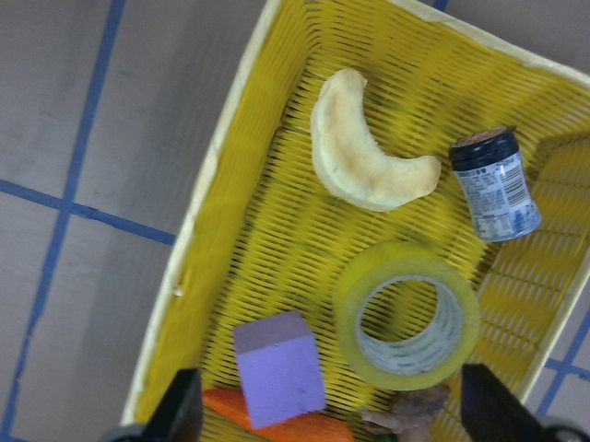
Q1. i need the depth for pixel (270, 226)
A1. Its depth is about 35.9 centimeters.

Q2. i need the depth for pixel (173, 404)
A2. Its depth is about 12.0 centimeters.

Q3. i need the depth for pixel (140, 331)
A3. Its depth is about 38.1 centimeters.

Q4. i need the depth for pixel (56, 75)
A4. Its depth is about 33.7 centimeters.

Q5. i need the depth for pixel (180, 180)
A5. Its depth is about 35.7 centimeters.

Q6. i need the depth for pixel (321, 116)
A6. Its depth is about 30.4 centimeters.

